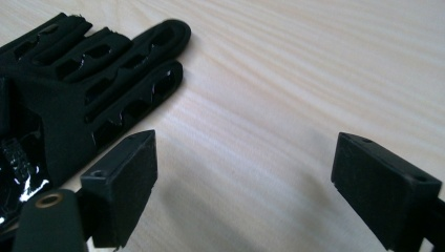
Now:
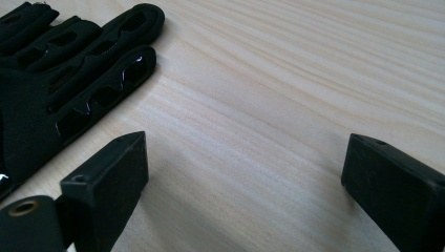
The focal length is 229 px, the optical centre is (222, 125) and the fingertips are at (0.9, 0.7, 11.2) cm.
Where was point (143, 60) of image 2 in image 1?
[171, 74]
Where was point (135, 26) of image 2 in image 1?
[165, 41]
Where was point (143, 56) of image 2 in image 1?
[171, 70]
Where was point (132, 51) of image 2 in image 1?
[162, 66]
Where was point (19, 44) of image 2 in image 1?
[56, 54]
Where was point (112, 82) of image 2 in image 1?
[144, 95]
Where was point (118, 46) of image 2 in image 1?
[148, 60]
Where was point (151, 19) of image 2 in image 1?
[179, 35]
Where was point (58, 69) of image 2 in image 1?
[93, 80]
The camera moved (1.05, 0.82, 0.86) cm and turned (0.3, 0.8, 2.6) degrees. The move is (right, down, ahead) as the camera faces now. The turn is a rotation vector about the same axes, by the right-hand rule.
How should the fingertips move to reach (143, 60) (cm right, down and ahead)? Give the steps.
In image 1: (171, 74)
Lens distortion: small
With the camera's turn undone = (171, 74) rotated by (-0.3, -0.8, -2.6) degrees = (165, 78)
Parallax in x = 165 − 143 = 22 px
Pixels from centre = 165 − 222 = -57 px
Depth = (focal length × move right − pixels from centre × move ahead) ÷ parallax = (229 × 1.05 − (-57) × 0.86) ÷ 22 = (240.45 − (-49.02)) ÷ 22 = 289.47 ÷ 22 = 13.2 cm
Right of the camera = (x − centre x) × depth ÷ focal length = (143 − 222) × 13.2 ÷ 229 = -4.6 cm
Down from the camera = (y − centre y) × depth ÷ focal length = (60 − 125) × 13.2 ÷ 229 = -3.7 cm
Offset = (right, down, depth) − fingertips = (-4.6, -3.7, 13.2) − (0.9, 0.7, 11.2) = (-5.5, -4.4, 2.0) cm
Would closing now pinch that exact spot? no
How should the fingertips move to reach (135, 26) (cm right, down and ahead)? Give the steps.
In image 1: (165, 41)
Lens distortion: small
With the camera's turn undone = (165, 41) rotated by (-0.3, -0.8, -2.6) degrees = (158, 45)
Parallax in x = 158 − 135 = 23 px
Pixels from centre = 158 − 222 = -64 px
Depth = (focal length × move right − pixels from centre × move ahead) ÷ parallax = (229 × 1.05 − (-64) × 0.86) ÷ 23 = (240.45 − (-55.04)) ÷ 23 = 295.49 ÷ 23 = 12.8 cm
Right of the camera = (x − centre x) × depth ÷ focal length = (135 − 222) × 12.8 ÷ 229 = -4.9 cm
Down from the camera = (y − centre y) × depth ÷ focal length = (26 − 125) × 12.8 ÷ 229 = -5.5 cm
Offset = (right, down, depth) − fingertips = (-4.9, -5.5, 12.8) − (0.9, 0.7, 11.2) = (-5.8, -6.2, 1.6) cm
Would closing now pinch that exact spot? no
